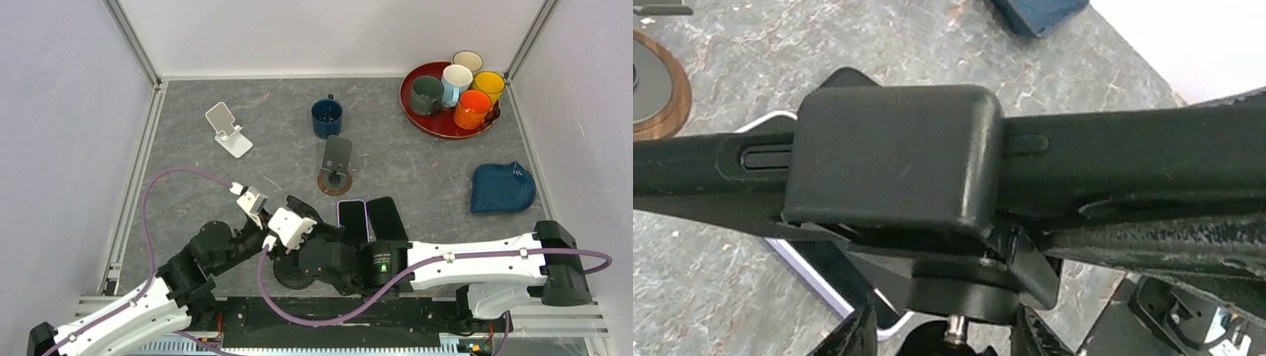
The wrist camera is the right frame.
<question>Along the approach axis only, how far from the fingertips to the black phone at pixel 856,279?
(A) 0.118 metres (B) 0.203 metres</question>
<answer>(A) 0.118 metres</answer>
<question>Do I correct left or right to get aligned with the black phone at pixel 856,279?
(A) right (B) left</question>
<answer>(B) left</answer>
